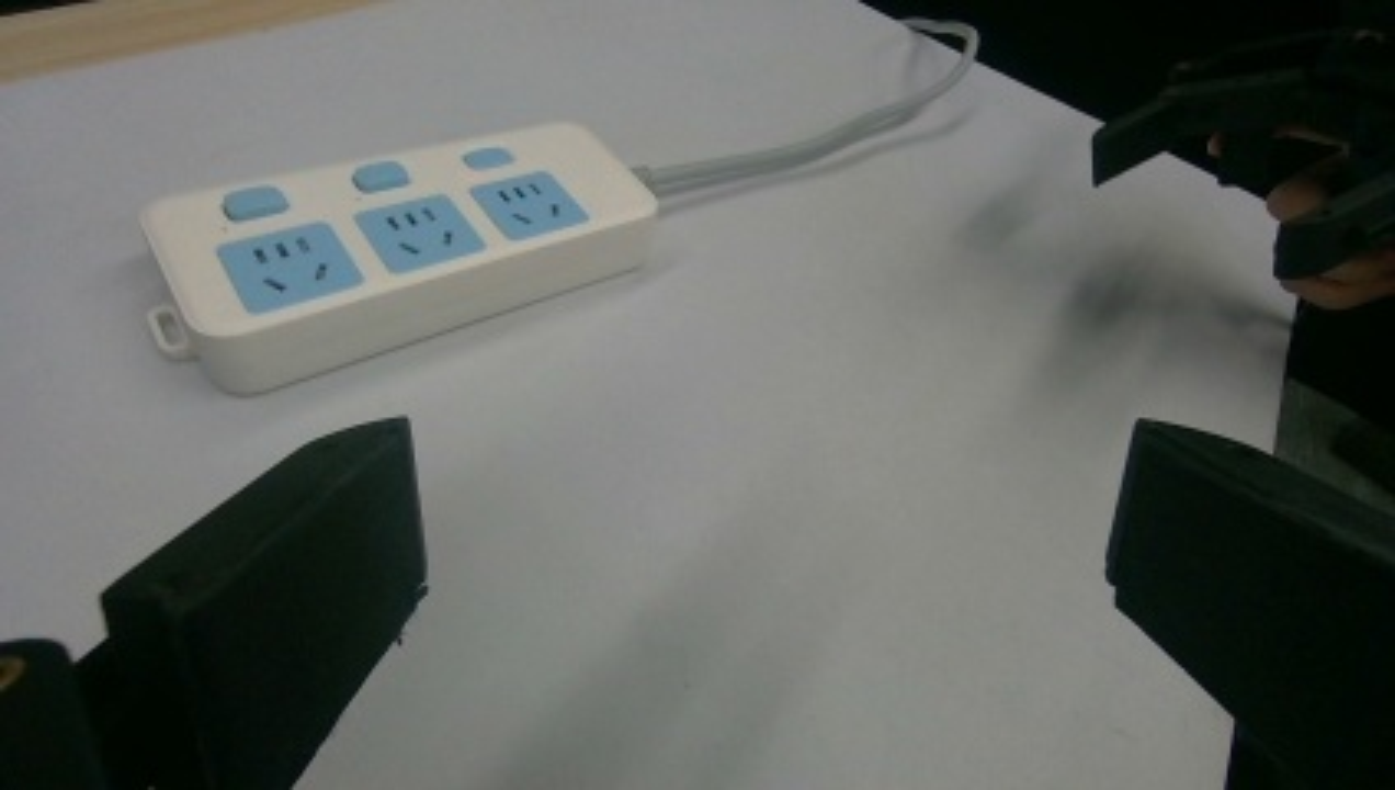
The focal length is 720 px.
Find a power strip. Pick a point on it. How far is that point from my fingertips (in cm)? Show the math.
Where the fingertips would meet: at (758, 442), depth ~ 11.4 cm
Power strip: at (330, 261), depth ~ 22.7 cm
Forward = object depth - fingertip depth = 22.7 - 11.4 = 11.3 cm
Right of the fingertips ~ -12.7 cm
Down from the fingertips ~ -5.0 cm
Distance = sqrt(forward**2 + right**2 + down**2) = sqrt(11.3**2 + (-12.7)**2 + (-5.0)**2) = 17.7 cm
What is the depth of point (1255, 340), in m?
0.37
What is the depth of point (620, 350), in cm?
27.0
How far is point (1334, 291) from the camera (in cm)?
31.4
